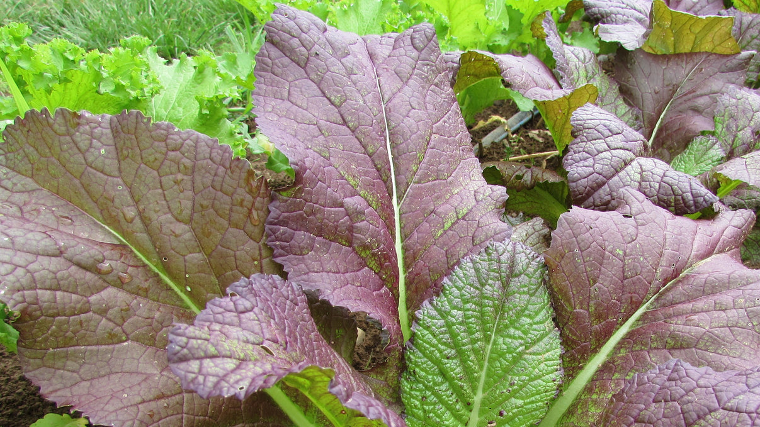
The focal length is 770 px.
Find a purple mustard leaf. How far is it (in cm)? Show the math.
Pixel: (369, 165)
Endpoints: (315, 18), (400, 346)
Size in the image = √((400 − 315)² + (346 − 18)²) = 339 px
Actual size ≈ 20.3 cm
Distance from the camera = focal length × actual size ÷ size in the image = 770 × 20.3 ÷ 339 = 46.1 cm
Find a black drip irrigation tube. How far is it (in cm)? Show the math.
Pixel: (506, 129)
Endpoints: (474, 151), (536, 109)
Size in the image = √((536 − 474)² + (151 − 109)²) = 75 px
Actual size ≈ 7.8 cm
Distance from the camera = focal length × actual size ÷ size in the image = 770 × 7.8 ÷ 75 = 80.1 cm
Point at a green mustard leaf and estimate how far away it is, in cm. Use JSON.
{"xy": [485, 352], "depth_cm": 44.6}
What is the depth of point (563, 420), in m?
0.47
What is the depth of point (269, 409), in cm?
42.6
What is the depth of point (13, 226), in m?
0.38
